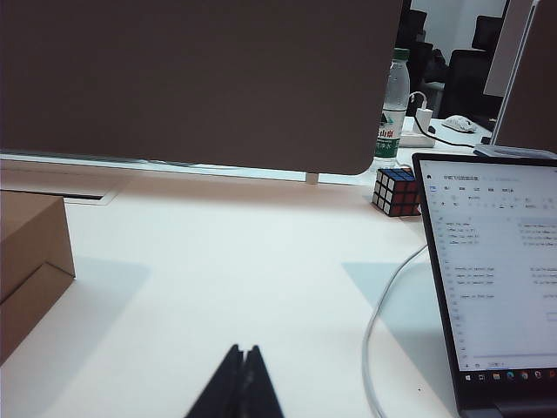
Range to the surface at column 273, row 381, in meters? 0.305
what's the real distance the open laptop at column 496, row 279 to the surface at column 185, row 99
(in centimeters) 49.3
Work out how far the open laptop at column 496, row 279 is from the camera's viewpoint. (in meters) 0.308
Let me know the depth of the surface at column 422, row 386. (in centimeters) 31.3
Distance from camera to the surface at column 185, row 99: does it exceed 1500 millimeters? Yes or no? no
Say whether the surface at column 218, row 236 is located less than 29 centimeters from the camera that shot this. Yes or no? no
